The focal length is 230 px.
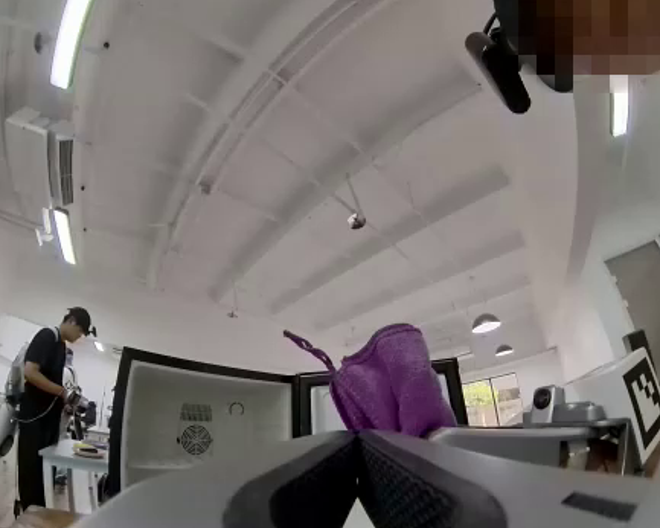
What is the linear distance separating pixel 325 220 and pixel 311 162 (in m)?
0.88

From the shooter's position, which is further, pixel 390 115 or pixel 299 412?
pixel 390 115

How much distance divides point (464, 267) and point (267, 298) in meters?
3.96

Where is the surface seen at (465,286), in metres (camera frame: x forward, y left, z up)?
(4.169, -2.727, -0.368)

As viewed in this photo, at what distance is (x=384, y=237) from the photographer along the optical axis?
11.343 ft

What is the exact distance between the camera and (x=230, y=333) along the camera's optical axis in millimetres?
4609

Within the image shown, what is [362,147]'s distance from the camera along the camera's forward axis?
2.55 metres

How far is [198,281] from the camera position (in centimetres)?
441.9

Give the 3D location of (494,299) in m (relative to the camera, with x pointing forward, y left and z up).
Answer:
(4.314, -3.637, -0.671)

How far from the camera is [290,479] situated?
0.174 feet

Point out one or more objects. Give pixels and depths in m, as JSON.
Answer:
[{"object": "high white ceiling", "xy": [325, 107], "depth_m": 2.206}]

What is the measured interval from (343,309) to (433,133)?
12.185ft

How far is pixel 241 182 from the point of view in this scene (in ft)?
9.41

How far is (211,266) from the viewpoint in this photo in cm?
410.7

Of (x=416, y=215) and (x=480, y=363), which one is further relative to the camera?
(x=480, y=363)

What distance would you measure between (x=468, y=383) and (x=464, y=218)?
419.6 centimetres

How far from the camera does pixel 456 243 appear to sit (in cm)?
351.6

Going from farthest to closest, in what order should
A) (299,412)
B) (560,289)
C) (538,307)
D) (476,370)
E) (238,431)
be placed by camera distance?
(476,370), (538,307), (560,289), (238,431), (299,412)
